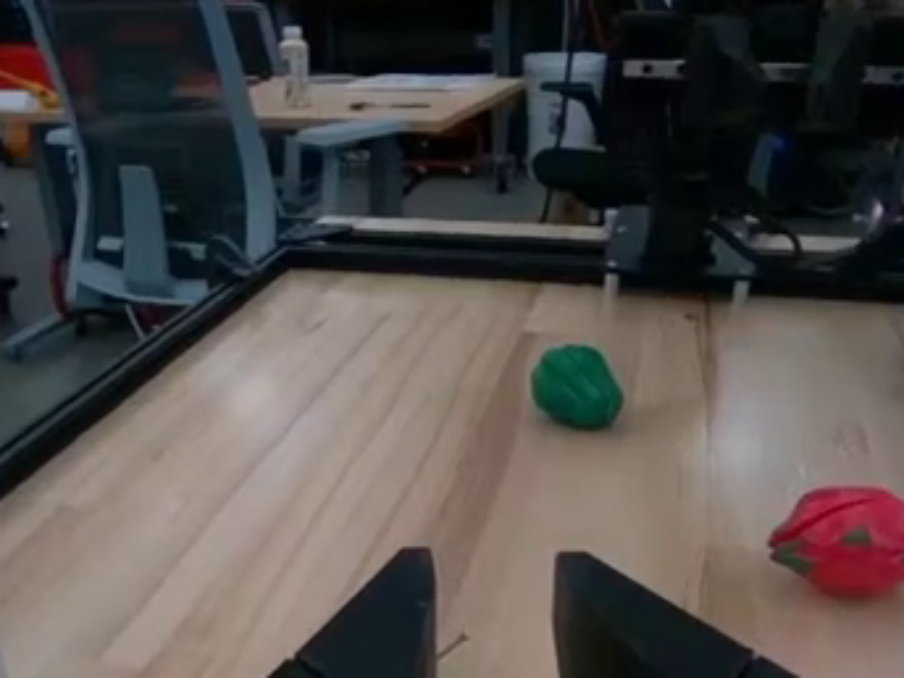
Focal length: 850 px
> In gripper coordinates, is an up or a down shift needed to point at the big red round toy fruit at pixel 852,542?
down
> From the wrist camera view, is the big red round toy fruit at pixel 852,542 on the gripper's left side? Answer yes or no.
No.
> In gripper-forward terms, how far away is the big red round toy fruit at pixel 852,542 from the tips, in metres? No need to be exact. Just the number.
0.23
